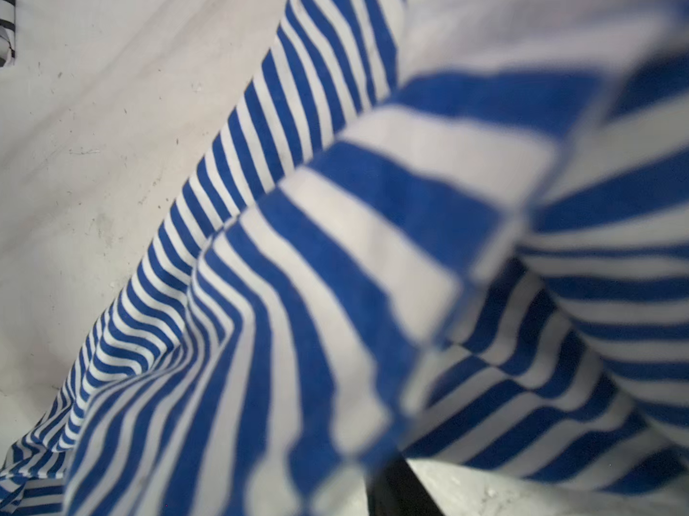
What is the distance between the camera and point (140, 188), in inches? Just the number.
6.5
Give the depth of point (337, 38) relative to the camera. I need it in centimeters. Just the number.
9.8
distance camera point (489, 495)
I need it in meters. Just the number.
0.105
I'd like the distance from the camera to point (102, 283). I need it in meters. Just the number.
0.185
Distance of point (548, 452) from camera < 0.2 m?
Yes.
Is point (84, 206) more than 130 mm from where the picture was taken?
Yes.
